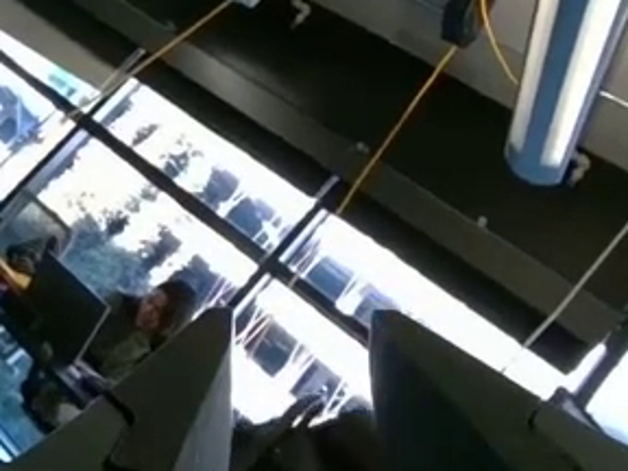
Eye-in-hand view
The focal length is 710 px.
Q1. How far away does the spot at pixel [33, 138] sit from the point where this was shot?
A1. 3.88 meters

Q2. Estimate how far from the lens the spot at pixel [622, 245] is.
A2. 3.42 meters

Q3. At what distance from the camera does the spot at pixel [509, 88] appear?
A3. 3.58 meters

